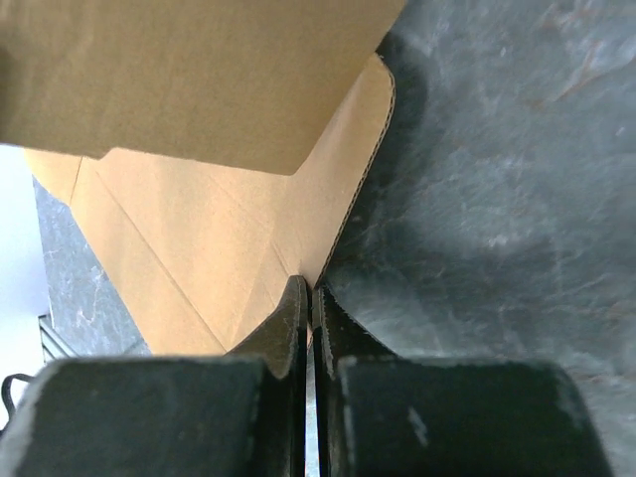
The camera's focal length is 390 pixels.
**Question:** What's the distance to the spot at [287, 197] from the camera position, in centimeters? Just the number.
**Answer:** 17.4

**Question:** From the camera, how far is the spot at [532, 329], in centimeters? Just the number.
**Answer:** 11.0

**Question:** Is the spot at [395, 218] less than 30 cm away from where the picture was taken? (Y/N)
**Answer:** Y

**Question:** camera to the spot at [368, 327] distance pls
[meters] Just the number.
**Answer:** 0.151

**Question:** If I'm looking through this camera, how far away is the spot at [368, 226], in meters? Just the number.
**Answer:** 0.145

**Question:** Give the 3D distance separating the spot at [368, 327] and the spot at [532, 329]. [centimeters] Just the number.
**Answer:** 5.9

